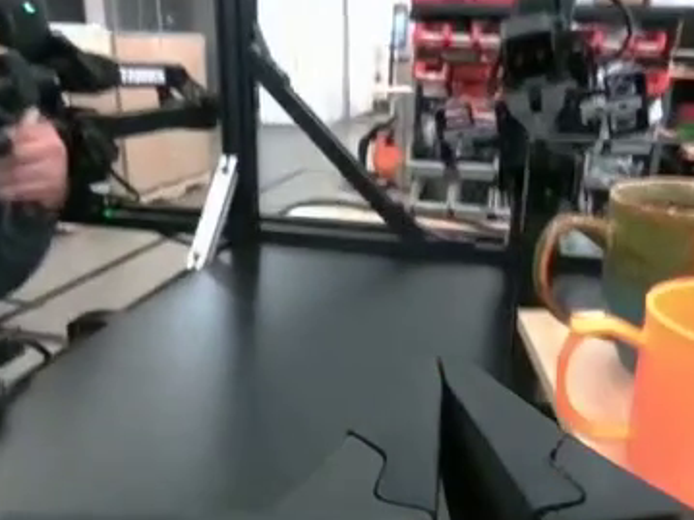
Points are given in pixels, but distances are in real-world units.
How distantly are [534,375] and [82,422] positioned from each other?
1.062 ft

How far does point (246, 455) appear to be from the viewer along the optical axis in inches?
14.85

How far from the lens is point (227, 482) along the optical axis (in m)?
0.35

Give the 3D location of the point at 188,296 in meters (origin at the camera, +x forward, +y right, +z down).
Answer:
(0.609, -0.152, 0.036)

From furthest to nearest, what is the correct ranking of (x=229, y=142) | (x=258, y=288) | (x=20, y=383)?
(x=229, y=142), (x=258, y=288), (x=20, y=383)

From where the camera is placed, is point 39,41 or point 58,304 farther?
point 58,304

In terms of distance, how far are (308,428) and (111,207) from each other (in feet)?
1.86

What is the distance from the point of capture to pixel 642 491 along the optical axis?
0.06 m

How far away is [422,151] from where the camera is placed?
228.7 centimetres

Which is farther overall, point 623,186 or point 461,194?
point 461,194

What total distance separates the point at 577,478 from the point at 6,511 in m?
0.35

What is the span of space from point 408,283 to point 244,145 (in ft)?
0.86

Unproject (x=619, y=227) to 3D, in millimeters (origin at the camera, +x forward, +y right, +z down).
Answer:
(357, 159, -19)

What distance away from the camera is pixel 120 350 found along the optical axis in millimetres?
499

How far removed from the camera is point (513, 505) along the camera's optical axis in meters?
0.06

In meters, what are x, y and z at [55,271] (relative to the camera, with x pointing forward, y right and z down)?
(2.715, -1.244, 0.051)

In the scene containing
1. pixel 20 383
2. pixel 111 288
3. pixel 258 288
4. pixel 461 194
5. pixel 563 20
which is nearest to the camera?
pixel 20 383

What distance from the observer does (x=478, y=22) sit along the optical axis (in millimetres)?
2080

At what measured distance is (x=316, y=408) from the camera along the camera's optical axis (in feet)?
1.40

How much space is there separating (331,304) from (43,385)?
0.838 feet

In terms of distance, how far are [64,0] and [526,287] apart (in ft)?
12.21

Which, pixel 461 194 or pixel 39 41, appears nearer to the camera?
pixel 39 41

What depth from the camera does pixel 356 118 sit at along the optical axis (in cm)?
455.1
